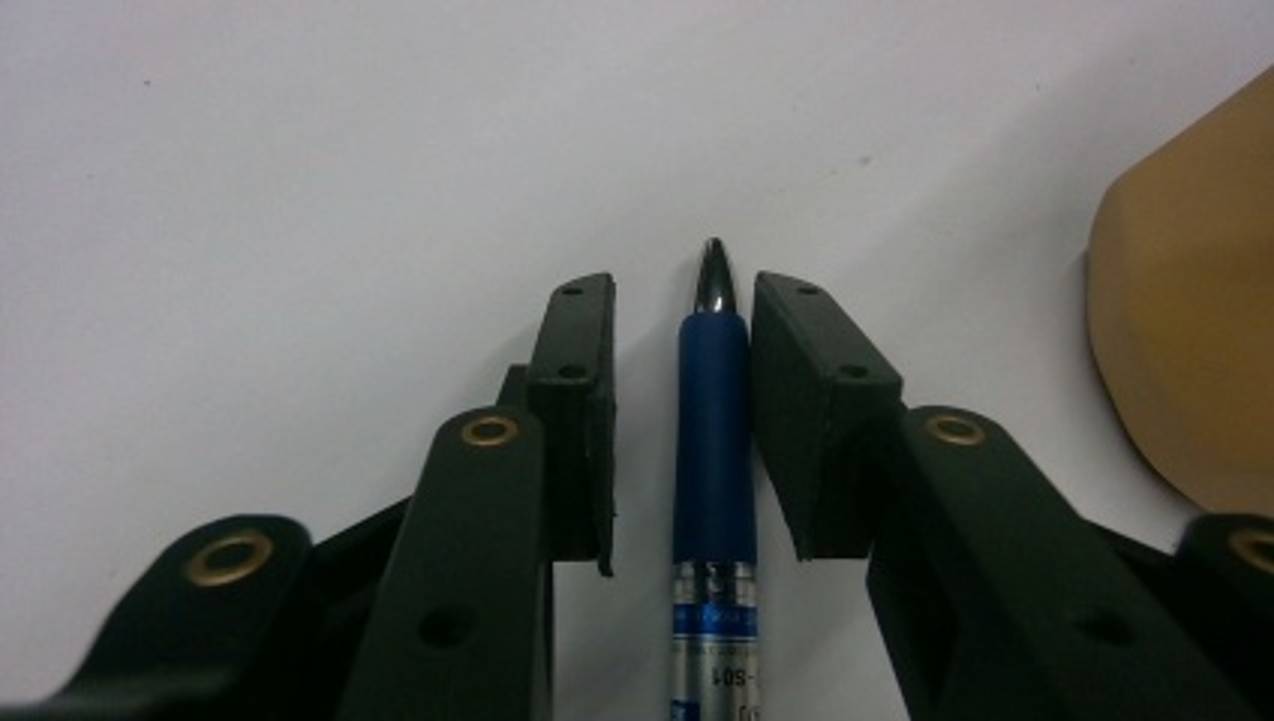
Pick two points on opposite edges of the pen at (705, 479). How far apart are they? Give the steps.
True span ~ 1.1 cm
Edge pixels: (677, 479), (752, 479)
Span in the image = 752 - 677 = 75 px
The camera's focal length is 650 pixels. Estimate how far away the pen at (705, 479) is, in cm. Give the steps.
Depth = focal length * true span / span in the image = 650 * 1.1 / 75 = 9.5 cm
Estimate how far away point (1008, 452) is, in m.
0.067
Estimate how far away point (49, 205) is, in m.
0.129
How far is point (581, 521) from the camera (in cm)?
8.1
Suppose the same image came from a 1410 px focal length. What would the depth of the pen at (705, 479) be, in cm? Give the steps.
Depth = focal length * true span / span in the image = 1410 * 1.1 / 75 = 20.7 cm
